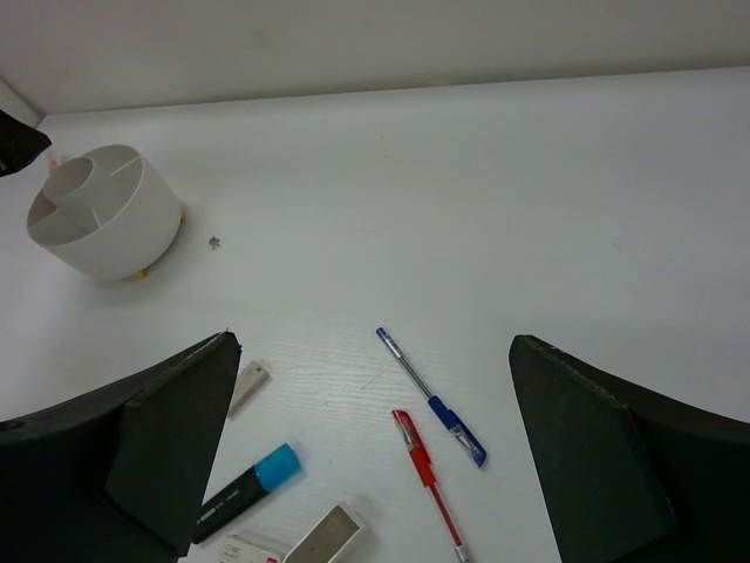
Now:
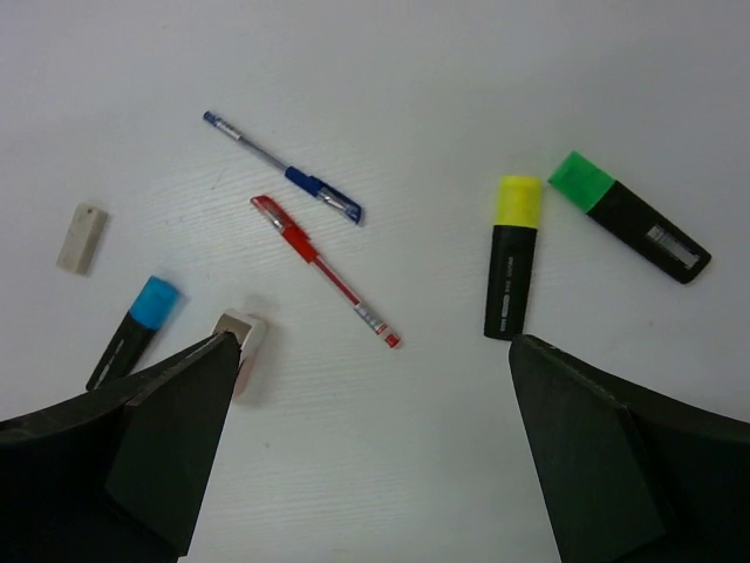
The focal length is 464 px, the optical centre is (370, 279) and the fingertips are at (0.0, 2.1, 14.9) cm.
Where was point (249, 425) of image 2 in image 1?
out of view
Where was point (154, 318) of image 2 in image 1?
[271, 480]
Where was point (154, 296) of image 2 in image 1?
[281, 461]
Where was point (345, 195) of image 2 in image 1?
[475, 438]
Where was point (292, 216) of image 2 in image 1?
[422, 437]
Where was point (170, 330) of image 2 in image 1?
[281, 496]
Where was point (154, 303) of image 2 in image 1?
[278, 467]
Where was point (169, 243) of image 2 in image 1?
[308, 419]
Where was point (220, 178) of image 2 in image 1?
[372, 382]
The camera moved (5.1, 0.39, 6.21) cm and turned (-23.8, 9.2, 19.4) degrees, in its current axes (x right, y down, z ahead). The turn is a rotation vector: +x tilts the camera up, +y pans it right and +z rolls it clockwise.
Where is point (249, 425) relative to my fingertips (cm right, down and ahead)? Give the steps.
In image 1: out of view, so can't triangulate
Depth: about 33.5 cm
Right of the camera: about -8.9 cm
Down from the camera: about 10.6 cm
Offset = (right, down, depth) - fingertips = (-8.9, 10.6, 33.5) - (0.0, 2.1, 14.9) = (-8.9, 8.5, 18.6) cm
Is that point where the fingertips would close? no
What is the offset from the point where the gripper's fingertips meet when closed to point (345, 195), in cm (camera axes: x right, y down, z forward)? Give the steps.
In image 1: (475, 438)
Lens distortion: small
With the camera's turn undone = (475, 438) rotated by (23.8, -9.2, -19.4) degrees = (409, 212)
Disparity in x = 409 - 345 = 64 px
Pixels from centre = 409 - 370 = 39 px
Depth = (focal length * move right - pixels from centre * move ahead) / disparity = (464 * 5.1 - 39 * 6.21) / 64 = (2366.4 - 242.19) / 64 = 2124.21 / 64 = 33.2 cm
Right of the camera = (x - centre x) * depth / focal length = (345 - 370) * 33.2 / 464 = -1.8 cm
Down from the camera = (y - centre y) * depth / focal length = (195 - 279) * 33.2 / 464 = -6.0 cm
Offset = (right, down, depth) - fingertips = (-1.8, -6.0, 33.2) - (0.0, 2.1, 14.9) = (-1.8, -8.1, 18.3) cm
Is that point where the fingertips would close? no
